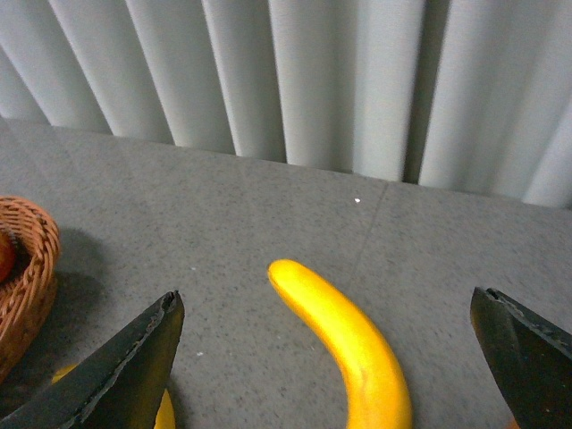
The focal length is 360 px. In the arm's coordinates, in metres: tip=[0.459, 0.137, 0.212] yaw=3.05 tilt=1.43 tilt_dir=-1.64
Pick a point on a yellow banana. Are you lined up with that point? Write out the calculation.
Yellow banana: at (165, 415)
Spot straight below the gripper: below the image
Gap right in the image ≈ -0.112 m
Gap up in the image ≈ 0.042 m
Image right, in the arm's axes = (cos(yaw), sin(yaw)) = (cos(3.05), sin(3.05)) = (-0.996, 0.091)
Image up, in the arm's axes = (-sin(yaw), cos(yaw)) = (-0.091, -0.996)
Move = gap right × image right + gap up × image up = -0.112 × (-0.996, 0.091) + 0.042 × (-0.091, -0.996) = (0.108, -0.052) m
New position = tip + move = (0.459, 0.137) + (0.108, -0.052) = (0.567, 0.085) m
Distance to move = √(0.108² + (-0.052)²) = 0.120 m
Lined up (within 0.02 m)? 0.120 ≥ 0.02, so no
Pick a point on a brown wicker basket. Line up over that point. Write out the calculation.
Brown wicker basket: at (29, 290)
Spot straight below the gripper: below the image
Gap right in the image ≈ -0.227 m
Gap up in the image ≈ 0.118 m
Image right, in the arm's axes = (cos(yaw), sin(yaw)) = (cos(3.05), sin(3.05)) = (-0.996, 0.091)
Image up, in the arm's axes = (-sin(yaw), cos(yaw)) = (-0.091, -0.996)
Move = gap right × image right + gap up × image up = -0.227 × (-0.996, 0.091) + 0.118 × (-0.091, -0.996) = (0.215, -0.138) m
New position = tip + move = (0.459, 0.137) + (0.215, -0.138) = (0.674, -0.001) m
Distance to move = √(0.215² + (-0.138)²) = 0.255 m
Lined up before moving (within 0.02 m)? 0.255 ≥ 0.02, so no
